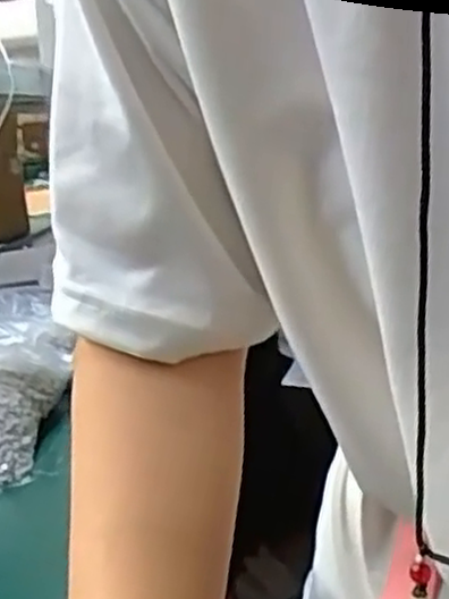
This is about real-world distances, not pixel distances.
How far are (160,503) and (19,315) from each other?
886mm

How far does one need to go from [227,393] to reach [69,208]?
0.326ft

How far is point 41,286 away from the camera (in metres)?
1.28

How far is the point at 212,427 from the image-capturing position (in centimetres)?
34.0

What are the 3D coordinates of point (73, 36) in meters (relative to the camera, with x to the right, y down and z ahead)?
(-0.057, -0.097, 0.323)

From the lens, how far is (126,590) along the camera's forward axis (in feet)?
0.96

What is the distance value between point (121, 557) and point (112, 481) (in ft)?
0.10

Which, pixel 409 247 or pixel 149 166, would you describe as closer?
pixel 409 247

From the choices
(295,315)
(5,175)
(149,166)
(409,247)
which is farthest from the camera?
(5,175)

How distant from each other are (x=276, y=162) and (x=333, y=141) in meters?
0.02

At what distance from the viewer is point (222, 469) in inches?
13.13

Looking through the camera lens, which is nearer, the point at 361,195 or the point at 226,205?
the point at 361,195

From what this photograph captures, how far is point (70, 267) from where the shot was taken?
334mm

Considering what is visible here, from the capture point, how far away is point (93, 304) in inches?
12.97

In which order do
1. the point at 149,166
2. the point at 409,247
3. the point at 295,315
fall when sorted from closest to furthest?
the point at 409,247 → the point at 295,315 → the point at 149,166

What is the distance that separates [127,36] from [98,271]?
86 mm

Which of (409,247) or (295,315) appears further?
(295,315)

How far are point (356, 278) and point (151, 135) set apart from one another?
0.299 ft

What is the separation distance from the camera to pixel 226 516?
1.069 ft

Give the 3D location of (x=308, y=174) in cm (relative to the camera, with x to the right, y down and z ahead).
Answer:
(2.5, -3.7, 26.1)

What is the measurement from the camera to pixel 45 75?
172.5 centimetres

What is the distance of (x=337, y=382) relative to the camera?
0.28 meters

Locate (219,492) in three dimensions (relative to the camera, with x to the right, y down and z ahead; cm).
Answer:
(-0.2, 7.6, 32.8)
